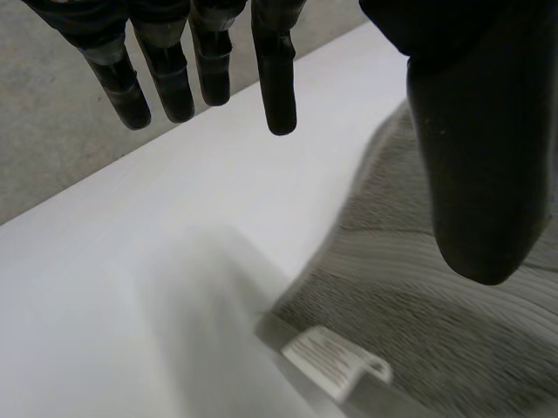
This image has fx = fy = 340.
> Range to the spot at (20, 225)?
20.5 in
> What distance separates the spot at (75, 323) from the camera?
12.0 in
> Quick one: depth of the spot at (221, 259)?
12.1 in
> Determine whether the spot at (223, 236) or the spot at (207, 345) is closer to the camera.
the spot at (207, 345)
> Roughly how far is the spot at (166, 245) from the spot at (207, 345) in the actual scene?
5.6 in
> Which has more distance from the camera: the spot at (166, 245) or the spot at (192, 136)?
the spot at (192, 136)
